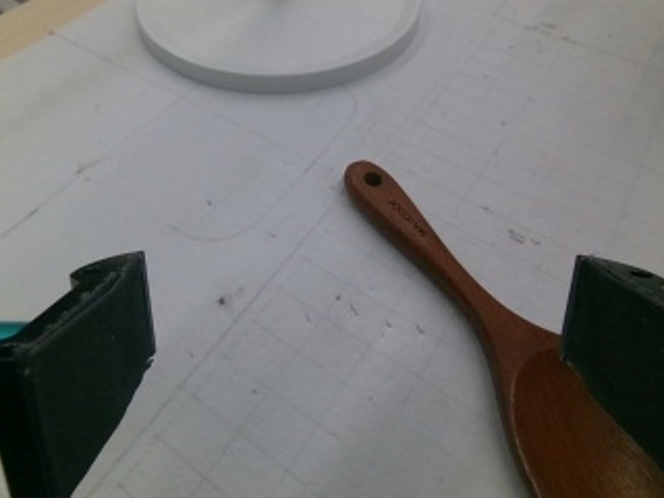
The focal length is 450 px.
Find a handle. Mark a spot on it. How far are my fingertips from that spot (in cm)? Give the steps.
Where the fingertips would meet: at (349, 278), depth ~ 11.4 cm
Handle: at (513, 339), depth ~ 17.8 cm
Ahead = object depth - fingertip depth = 17.8 - 11.4 = 6.4 cm
Right of the fingertips ~ 7.0 cm
Down from the fingertips ~ 2.8 cm
Distance = sqrt(ahead**2 + right**2 + down**2) = sqrt(6.4**2 + 7.0**2 + 2.8**2) = 9.9 cm
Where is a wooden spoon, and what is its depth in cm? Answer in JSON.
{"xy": [582, 459], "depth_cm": 16.0}
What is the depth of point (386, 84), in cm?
28.7
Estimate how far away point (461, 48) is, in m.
0.309
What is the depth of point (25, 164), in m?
0.247
